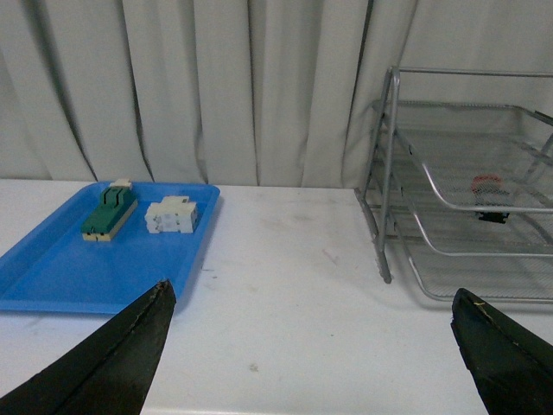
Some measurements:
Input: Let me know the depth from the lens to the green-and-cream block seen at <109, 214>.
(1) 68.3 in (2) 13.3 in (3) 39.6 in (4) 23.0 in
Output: (4) 23.0 in
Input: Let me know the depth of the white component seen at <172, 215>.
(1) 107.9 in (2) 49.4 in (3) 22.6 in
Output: (3) 22.6 in
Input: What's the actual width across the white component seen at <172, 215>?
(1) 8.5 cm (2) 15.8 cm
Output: (1) 8.5 cm
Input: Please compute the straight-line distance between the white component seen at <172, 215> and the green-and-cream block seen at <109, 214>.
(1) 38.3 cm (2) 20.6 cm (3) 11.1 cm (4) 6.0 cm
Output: (3) 11.1 cm
